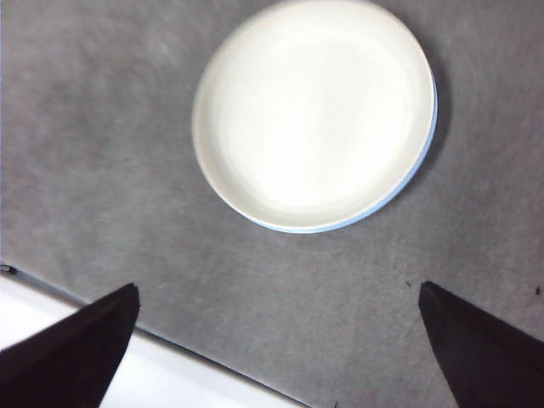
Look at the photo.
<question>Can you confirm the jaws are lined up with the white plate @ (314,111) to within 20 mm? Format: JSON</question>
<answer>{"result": false}</answer>
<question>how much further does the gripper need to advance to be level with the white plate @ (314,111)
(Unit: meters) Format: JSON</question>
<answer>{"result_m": 0.244}</answer>
